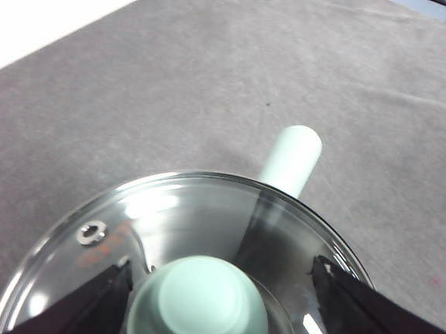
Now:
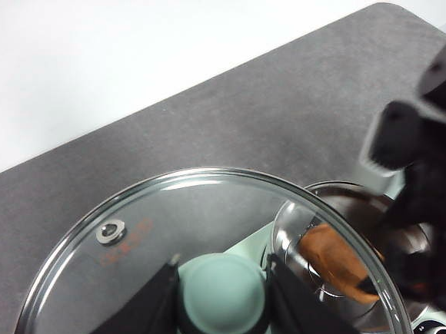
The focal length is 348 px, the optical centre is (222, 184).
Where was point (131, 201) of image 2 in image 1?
moved
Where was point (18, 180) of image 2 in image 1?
out of view
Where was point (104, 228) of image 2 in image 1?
moved
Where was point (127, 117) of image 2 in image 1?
out of view
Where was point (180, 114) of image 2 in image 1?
out of view
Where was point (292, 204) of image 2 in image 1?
moved
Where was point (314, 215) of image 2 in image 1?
moved
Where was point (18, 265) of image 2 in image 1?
out of view
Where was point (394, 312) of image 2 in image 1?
moved
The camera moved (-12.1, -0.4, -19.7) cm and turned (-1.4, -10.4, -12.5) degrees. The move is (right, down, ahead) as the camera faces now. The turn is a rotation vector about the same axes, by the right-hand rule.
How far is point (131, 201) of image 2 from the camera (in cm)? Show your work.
Same point in image 1: it moved, so can't triangulate
Depth ≈ 17.0 cm
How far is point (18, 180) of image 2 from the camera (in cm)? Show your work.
Same point in image 1: out of view, so can't triangulate
Depth ≈ 53.5 cm
